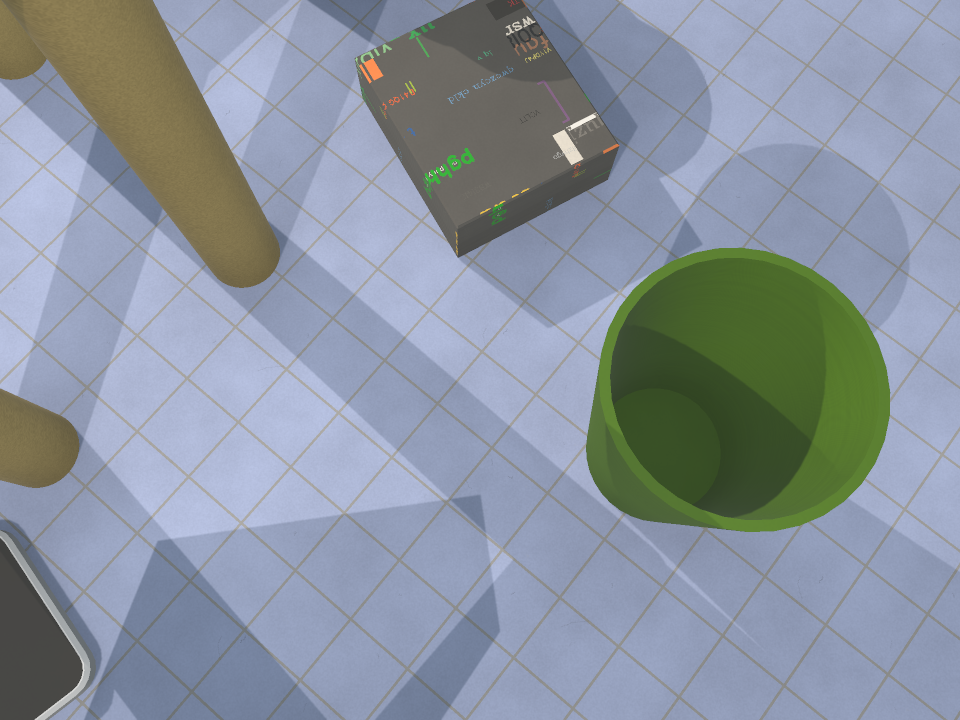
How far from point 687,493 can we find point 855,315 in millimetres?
117

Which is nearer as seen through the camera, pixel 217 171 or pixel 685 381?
pixel 217 171

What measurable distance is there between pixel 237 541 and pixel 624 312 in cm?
17.9

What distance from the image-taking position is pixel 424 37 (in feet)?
1.164

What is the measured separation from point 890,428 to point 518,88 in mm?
198

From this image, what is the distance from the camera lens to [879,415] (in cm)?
23.4

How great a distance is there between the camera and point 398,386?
0.350 meters

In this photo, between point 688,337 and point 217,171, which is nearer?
point 217,171

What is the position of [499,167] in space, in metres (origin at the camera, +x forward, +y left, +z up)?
(0.341, -0.007, 0.074)

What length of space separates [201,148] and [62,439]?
0.438 feet

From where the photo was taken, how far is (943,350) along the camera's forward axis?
0.358 metres

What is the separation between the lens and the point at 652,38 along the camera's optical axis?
39.2 cm

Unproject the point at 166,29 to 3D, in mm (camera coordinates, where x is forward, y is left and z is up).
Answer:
(226, 80, 84)

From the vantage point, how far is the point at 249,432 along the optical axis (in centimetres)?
34.4

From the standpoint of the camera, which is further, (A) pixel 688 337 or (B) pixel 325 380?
(B) pixel 325 380

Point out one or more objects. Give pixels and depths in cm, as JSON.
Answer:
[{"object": "box", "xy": [485, 120], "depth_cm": 34.6}]

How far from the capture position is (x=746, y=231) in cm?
36.9

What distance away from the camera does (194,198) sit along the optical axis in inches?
11.04
